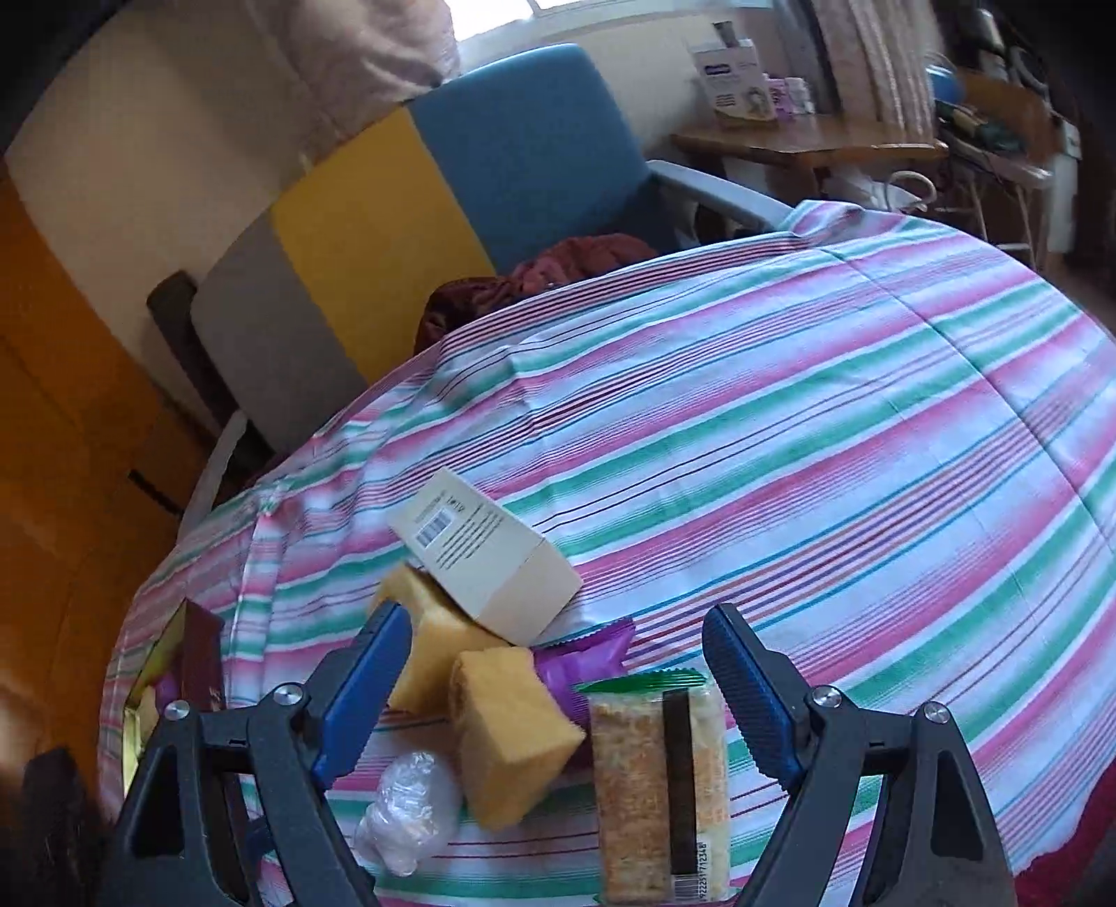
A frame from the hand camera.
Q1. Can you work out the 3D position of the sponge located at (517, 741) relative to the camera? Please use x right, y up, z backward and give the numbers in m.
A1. (-0.014, -0.088, -0.131)

